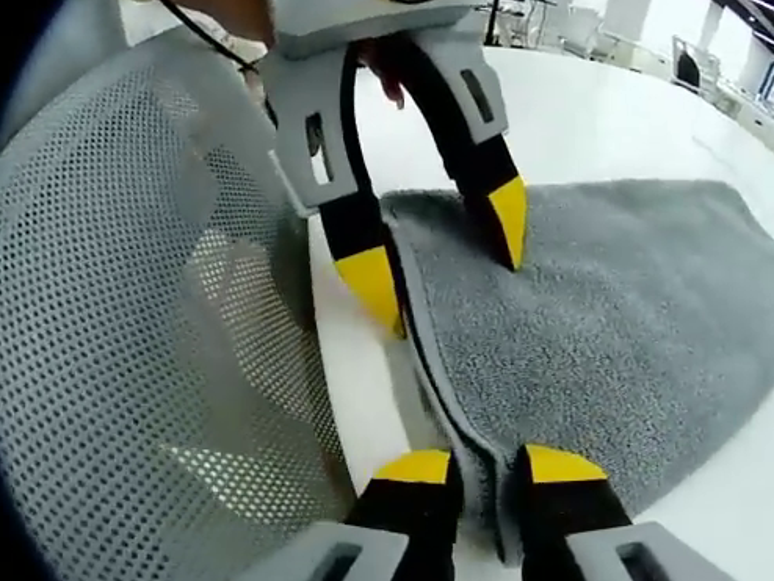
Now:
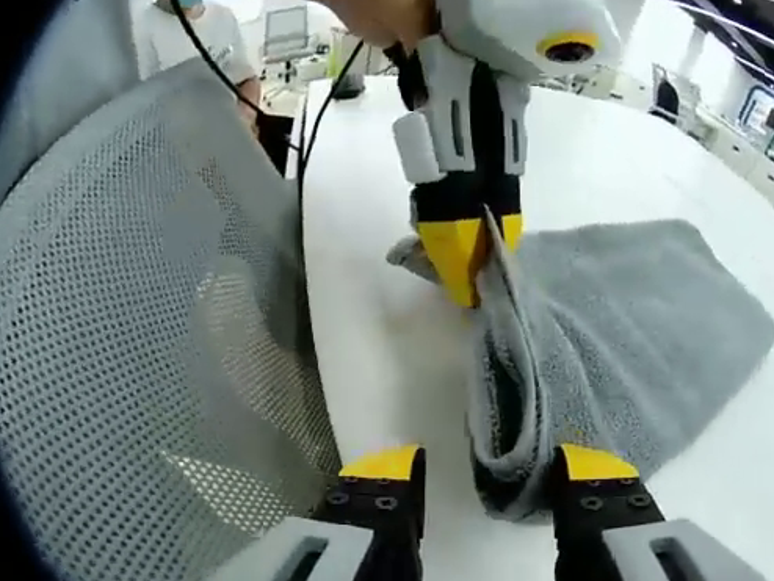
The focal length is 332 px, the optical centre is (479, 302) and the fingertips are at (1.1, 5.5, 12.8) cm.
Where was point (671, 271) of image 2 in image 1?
[715, 233]
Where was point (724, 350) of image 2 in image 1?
out of view
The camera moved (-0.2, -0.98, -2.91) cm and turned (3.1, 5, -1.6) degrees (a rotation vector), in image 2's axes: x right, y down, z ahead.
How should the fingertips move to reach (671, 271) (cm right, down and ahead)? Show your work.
In image 1: (715, 233)
Lens distortion: too large to triangulate
Depth by eye ≈ 25.8 cm
Right of the camera ≈ 17.0 cm
Down from the camera ≈ -2.7 cm
From the fingertips = (right, down, depth) - fingertips = (17.0, -2.7, 25.8) - (1.1, 5.5, 12.8) = (15.9, -8.2, 13.0) cm
Would the fingertips close on that exact spot? no
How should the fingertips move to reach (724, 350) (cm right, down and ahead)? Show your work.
In image 1: out of view, so can't triangulate
Depth by eye ≈ 22.1 cm
Right of the camera ≈ 20.7 cm
Down from the camera ≈ 4.0 cm
From the fingertips = (right, down, depth) - fingertips = (20.7, 4.0, 22.1) - (1.1, 5.5, 12.8) = (19.6, -1.5, 9.3) cm
Would the fingertips close on that exact spot? no
